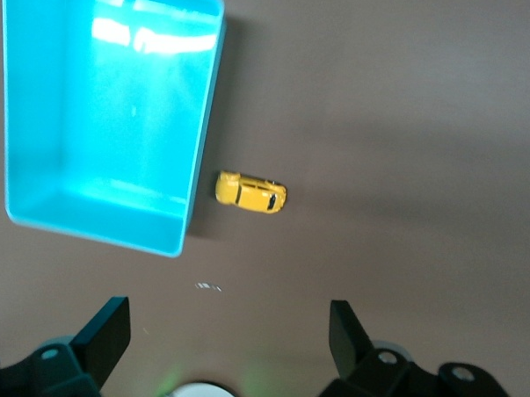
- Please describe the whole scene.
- A small yellow toy car sits on a plain brownish-grey surface beside a bright blue plastic bin. Two black gripper fingers reach in from the bottom corners, and part of a round white object shows at the bottom edge.
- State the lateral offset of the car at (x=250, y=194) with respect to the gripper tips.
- Right by 0.9 cm.
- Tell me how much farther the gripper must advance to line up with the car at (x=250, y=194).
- 33.9 cm.
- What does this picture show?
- It shows a yellow toy car next to a blue plastic container on a plain surface, with a black gripper at the bottom of the view.
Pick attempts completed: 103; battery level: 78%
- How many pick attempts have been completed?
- 103 pick attempts
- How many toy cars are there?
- There is one toy car.
